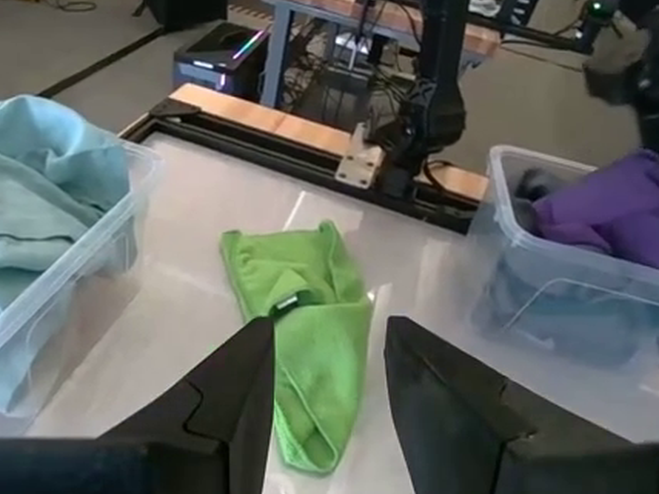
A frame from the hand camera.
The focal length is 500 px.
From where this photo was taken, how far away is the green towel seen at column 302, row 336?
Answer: 46.1 centimetres.
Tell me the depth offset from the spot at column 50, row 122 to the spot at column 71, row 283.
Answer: -8.5 centimetres.
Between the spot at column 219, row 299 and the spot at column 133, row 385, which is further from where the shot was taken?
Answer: The spot at column 219, row 299.
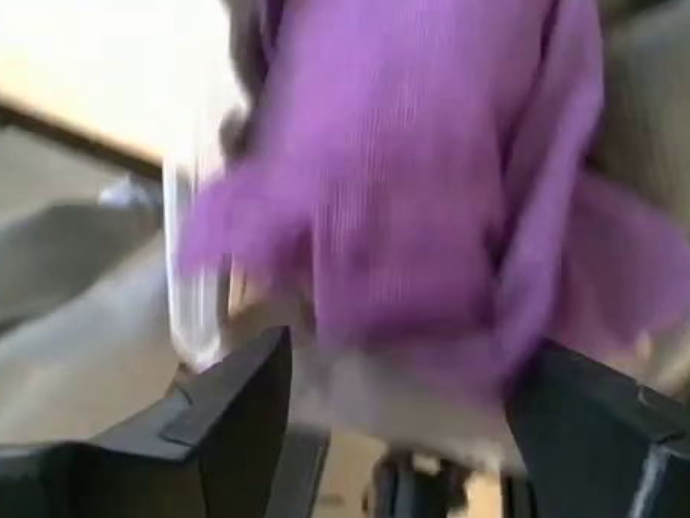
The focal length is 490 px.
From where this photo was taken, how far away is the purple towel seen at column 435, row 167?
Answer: 9.5 centimetres.
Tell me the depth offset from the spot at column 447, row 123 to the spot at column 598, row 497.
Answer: -2.5 centimetres.
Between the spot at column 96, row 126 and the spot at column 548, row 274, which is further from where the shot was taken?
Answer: The spot at column 96, row 126.
